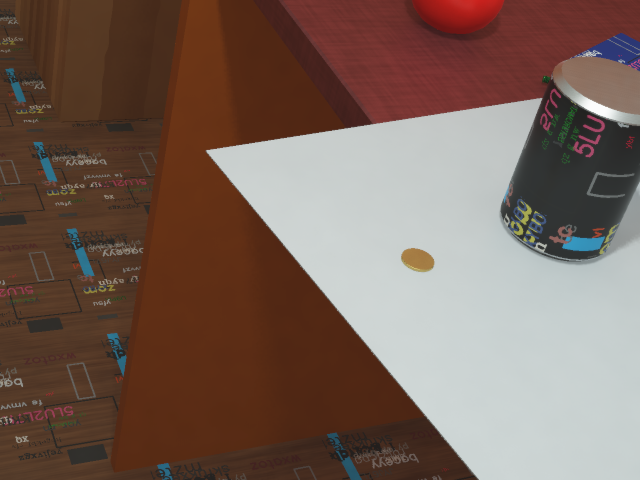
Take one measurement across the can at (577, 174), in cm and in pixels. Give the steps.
Physical span ≈ 12.7 cm
Edge pixels: (546, 255), (620, 63)
Apparent span = √((620 - 546)² + (255 - 63)²) = 206 px
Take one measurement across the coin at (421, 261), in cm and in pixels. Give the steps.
Physical span ≈ 1.9 cm
Edge pixels: (402, 255), (433, 265)
Apparent span = √((433 - 402)² + (265 - 255)²) = 33 px
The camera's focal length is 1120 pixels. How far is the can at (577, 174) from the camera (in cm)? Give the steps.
Depth = focal length · physical span / apparent span = 1120 · 12.7 / 206 = 69.0 cm
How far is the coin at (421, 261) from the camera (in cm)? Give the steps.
Depth = focal length · physical span / apparent span = 1120 · 1.9 / 33 = 64.5 cm
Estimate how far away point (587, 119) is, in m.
0.646
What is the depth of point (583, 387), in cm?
61.5
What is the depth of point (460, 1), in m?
0.889
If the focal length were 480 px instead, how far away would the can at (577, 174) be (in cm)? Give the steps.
Depth = focal length · physical span / apparent span = 480 · 12.7 / 206 = 29.6 cm
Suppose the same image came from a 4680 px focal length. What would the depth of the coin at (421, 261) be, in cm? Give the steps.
Depth = focal length · physical span / apparent span = 4680 · 1.9 / 33 = 269.5 cm
